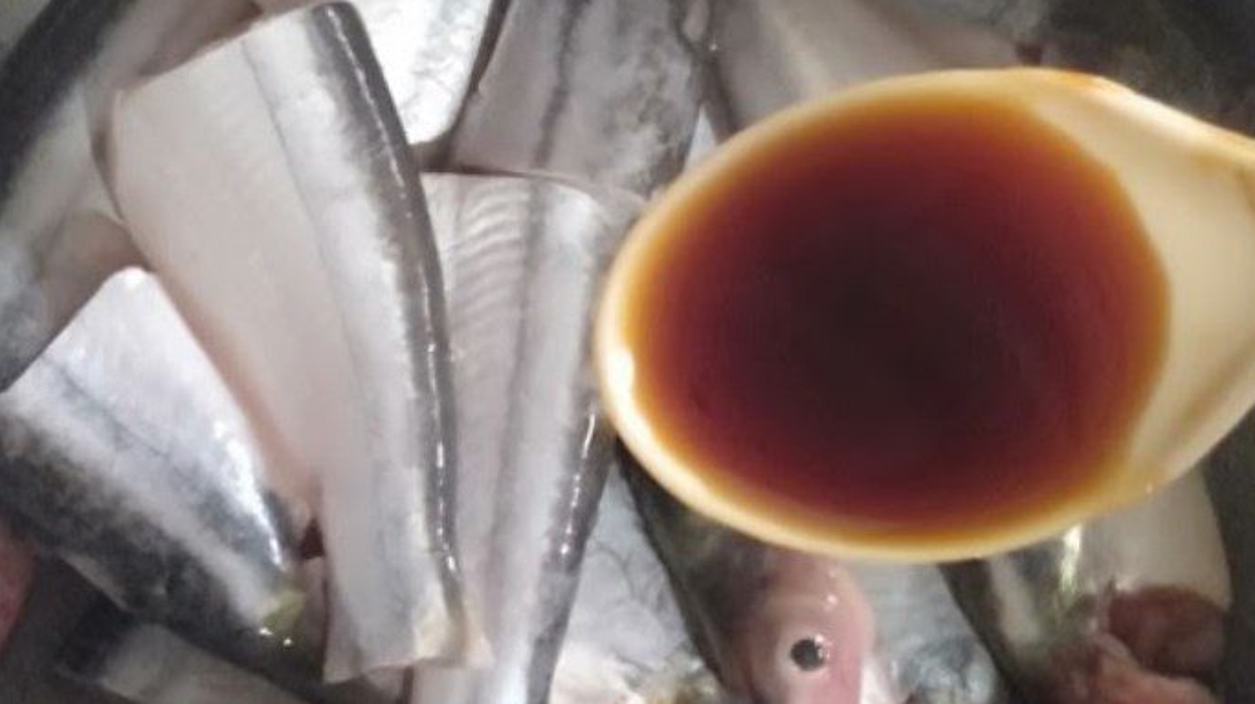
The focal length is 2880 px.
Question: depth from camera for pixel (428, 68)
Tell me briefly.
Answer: Approximately 39.1 centimeters.

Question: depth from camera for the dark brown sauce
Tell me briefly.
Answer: Approximately 37.1 centimeters.

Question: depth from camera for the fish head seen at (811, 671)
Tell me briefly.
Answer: Approximately 37.1 centimeters.

